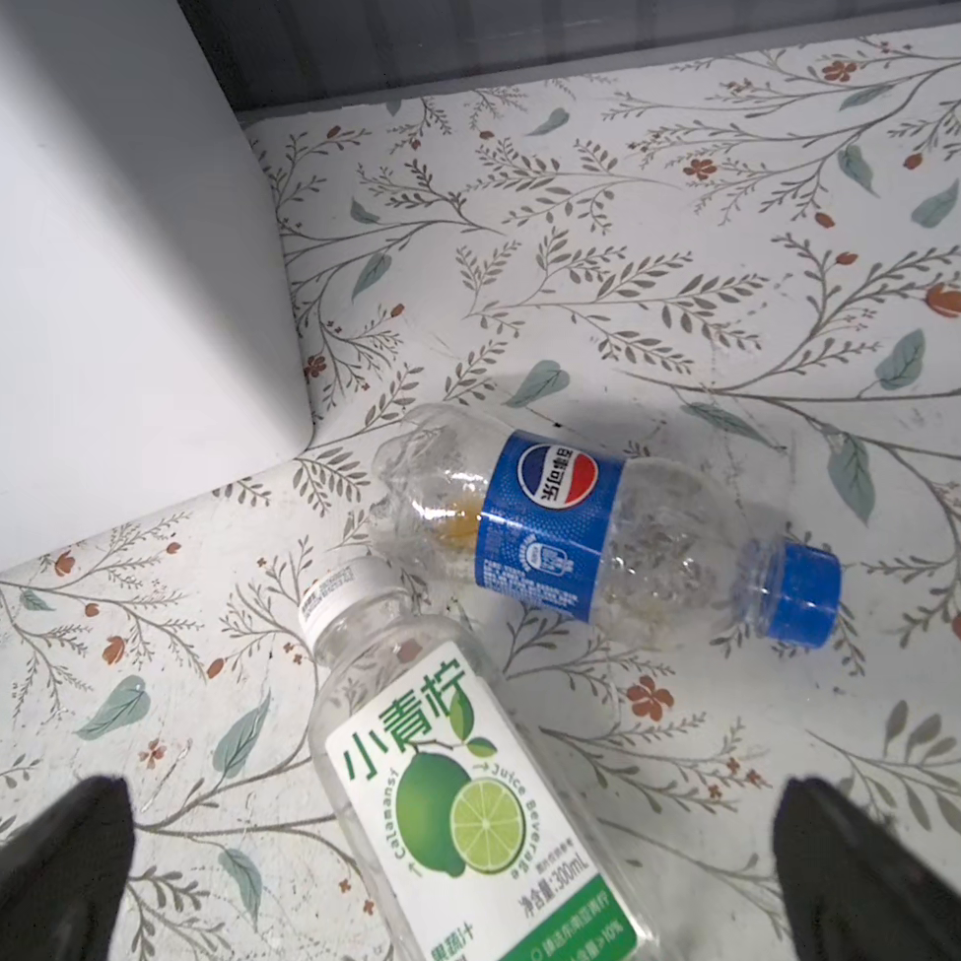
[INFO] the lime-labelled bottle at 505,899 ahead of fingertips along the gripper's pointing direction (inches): 1.9
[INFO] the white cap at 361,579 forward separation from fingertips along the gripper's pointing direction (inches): 5.2
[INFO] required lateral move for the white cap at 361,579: left
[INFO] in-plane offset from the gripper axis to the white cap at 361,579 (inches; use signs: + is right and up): [-1.2, -2.5]
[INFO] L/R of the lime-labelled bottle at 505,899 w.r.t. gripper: right
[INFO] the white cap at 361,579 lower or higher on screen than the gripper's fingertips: higher
